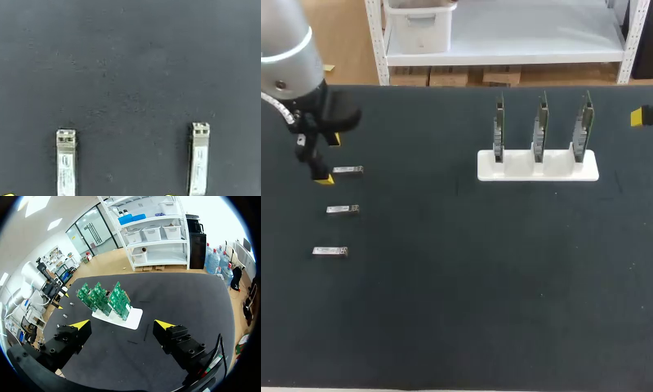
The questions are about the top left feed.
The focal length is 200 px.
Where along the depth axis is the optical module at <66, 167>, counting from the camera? It's roughly 13.7 centimeters from the lens.
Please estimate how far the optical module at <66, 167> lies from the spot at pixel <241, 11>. Close to 23.0 centimeters.
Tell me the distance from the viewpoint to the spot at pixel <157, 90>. Somewhere near 15.8 centimeters.
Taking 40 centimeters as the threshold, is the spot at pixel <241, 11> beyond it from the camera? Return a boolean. False
